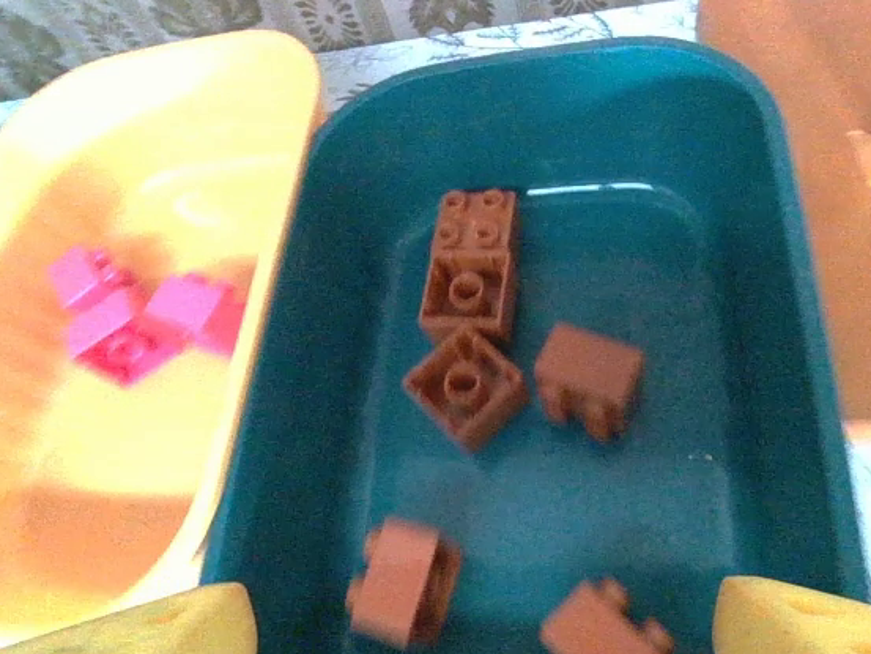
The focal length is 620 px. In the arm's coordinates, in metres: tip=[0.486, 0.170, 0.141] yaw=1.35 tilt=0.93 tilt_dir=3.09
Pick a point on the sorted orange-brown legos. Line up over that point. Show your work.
Sorted orange-brown legos: at (470, 292)
Going straight down, the gripper lands at: (555, 647)
Offset right in the picture ≈ -0.025 m
Offset up in the picture ≈ 0.130 m
Picture right, in the arm's axes = (cos(yaw), sin(yaw)) = (cos(1.35), sin(1.35)) = (0.219, 0.976)
Picture up, in the arm's axes = (-sin(yaw), cos(yaw)) = (-0.976, 0.219)
Move = offset right × picture right + offset up × picture up = -0.025 × (0.219, 0.976) + 0.130 × (-0.976, 0.219) = (-0.132, 0.004) m
Target = tip + move = (0.486, 0.170) + (-0.132, 0.004) = (0.354, 0.174) m
Length of the move = √((-0.132)² + 0.004²) = 0.132 m
Lined up already (within 0.02 m)? 0.132 ≥ 0.02, so no
